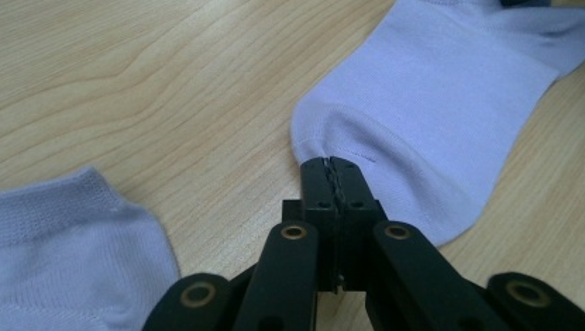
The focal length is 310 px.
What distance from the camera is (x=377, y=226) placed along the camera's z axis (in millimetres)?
73

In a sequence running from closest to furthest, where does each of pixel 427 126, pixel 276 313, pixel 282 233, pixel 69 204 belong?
pixel 276 313, pixel 282 233, pixel 69 204, pixel 427 126

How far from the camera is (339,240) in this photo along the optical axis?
0.077 metres

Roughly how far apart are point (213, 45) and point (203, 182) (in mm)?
72

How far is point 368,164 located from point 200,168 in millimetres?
63

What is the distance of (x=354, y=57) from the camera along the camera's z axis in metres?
0.146

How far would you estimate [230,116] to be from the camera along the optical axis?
13.0cm

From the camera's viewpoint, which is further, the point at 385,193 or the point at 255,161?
the point at 255,161

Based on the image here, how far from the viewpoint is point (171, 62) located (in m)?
0.142

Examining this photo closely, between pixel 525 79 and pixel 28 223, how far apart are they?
206 millimetres

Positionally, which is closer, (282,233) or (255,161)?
(282,233)

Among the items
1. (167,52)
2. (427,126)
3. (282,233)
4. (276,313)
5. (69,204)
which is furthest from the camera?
(167,52)

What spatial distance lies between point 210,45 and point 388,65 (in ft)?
0.276

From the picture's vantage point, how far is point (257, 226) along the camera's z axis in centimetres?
11.0

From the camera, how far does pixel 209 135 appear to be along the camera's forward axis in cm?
12.5

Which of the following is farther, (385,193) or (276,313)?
(385,193)

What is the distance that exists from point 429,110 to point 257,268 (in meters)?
0.097

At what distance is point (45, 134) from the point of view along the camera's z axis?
0.399 ft

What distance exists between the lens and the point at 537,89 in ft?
0.476

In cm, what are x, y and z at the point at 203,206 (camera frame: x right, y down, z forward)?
(-3.2, 1.5, 11.2)

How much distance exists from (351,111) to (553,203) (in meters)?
0.090

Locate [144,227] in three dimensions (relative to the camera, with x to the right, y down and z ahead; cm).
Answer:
(-5.1, 2.2, 10.6)

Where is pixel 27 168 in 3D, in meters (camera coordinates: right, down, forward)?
(-0.100, 0.001, 0.115)
